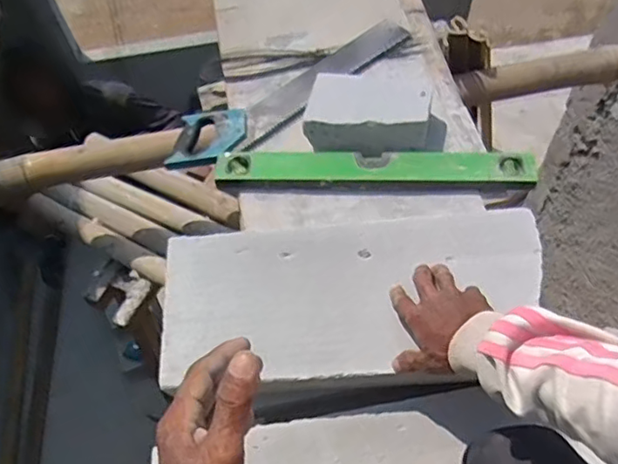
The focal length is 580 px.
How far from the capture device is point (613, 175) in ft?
5.272

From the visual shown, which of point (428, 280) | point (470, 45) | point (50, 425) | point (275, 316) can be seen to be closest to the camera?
point (428, 280)

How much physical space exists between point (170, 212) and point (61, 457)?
1.707 metres

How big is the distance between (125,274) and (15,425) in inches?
64.01

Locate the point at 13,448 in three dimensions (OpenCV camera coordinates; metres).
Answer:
(-1.244, 0.912, 2.461)

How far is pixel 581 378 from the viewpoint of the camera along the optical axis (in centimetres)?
41.0

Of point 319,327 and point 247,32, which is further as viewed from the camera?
point 247,32

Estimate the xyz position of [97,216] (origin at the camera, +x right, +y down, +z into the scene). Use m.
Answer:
(-0.501, -0.036, 1.383)

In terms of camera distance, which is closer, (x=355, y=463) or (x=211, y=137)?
(x=355, y=463)

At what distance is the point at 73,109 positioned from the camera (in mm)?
1667

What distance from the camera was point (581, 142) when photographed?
5.579ft

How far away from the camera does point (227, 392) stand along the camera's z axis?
369 millimetres

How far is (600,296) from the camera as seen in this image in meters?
1.839

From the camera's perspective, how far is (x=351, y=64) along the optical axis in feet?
3.525

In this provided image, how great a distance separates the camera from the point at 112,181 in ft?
4.682

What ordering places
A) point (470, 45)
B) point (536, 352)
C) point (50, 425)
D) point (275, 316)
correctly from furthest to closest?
point (50, 425), point (470, 45), point (275, 316), point (536, 352)

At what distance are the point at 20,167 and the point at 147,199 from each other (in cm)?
31.0

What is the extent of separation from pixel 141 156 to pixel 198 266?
482 mm

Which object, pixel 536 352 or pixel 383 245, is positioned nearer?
pixel 536 352

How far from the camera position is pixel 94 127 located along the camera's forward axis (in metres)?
1.713

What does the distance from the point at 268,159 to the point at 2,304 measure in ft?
7.035

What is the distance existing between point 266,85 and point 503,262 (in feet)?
1.911

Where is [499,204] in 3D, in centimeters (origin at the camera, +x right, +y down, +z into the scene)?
(30.0, -4.3, 92.0)
